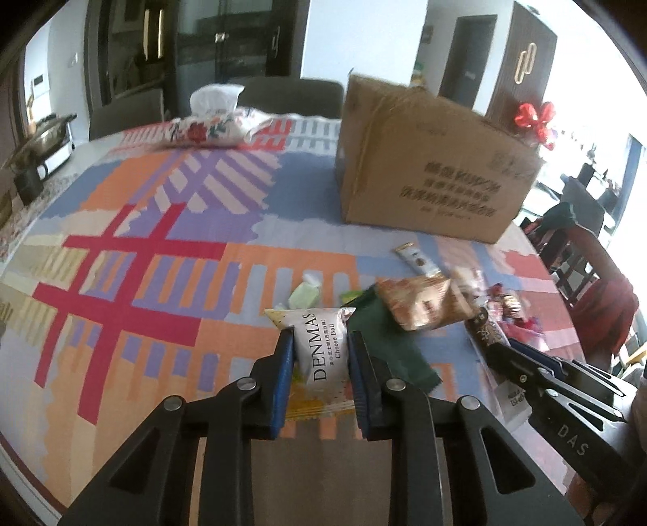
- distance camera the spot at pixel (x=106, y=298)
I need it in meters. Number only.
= 0.172
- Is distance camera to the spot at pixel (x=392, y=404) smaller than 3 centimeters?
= no
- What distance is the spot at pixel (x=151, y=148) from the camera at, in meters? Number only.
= 0.392
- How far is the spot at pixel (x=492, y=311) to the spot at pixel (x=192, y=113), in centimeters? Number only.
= 58.9
